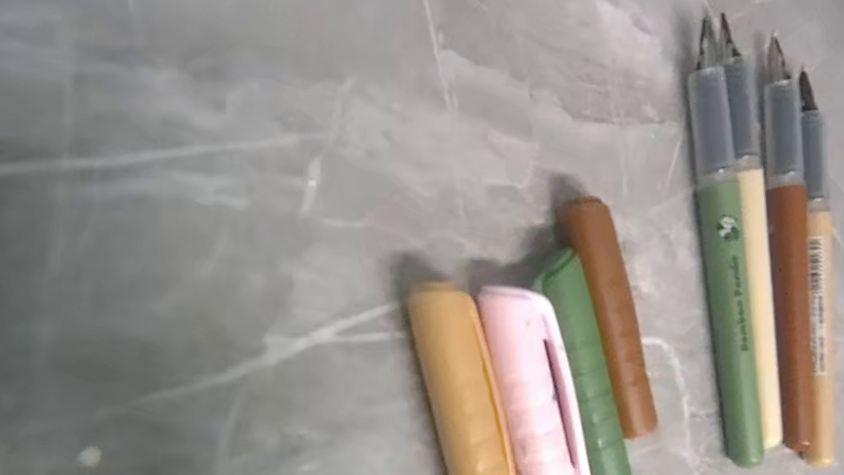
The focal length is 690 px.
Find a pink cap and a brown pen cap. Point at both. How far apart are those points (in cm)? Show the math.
Pink cap: at (524, 334), depth ≈ 15.2 cm
Brown pen cap: at (585, 214), depth ≈ 16.5 cm
Offset in the image plane ≈ 3.1 cm
Depth offset = 16.5 − 15.2 = 1.3 cm
Distance = √(offset in the image plane² + depth offset²) = √(3.1² + 1.3²) = 3.4 cm
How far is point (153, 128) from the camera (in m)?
0.121
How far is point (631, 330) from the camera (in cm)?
17.3
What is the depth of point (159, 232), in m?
0.121
